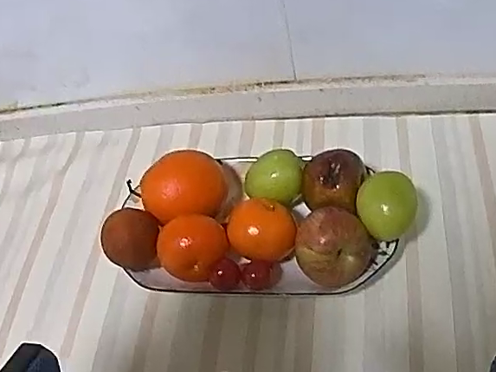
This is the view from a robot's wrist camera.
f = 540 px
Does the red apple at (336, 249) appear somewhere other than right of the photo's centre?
no

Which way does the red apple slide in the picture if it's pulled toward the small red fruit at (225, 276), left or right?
left

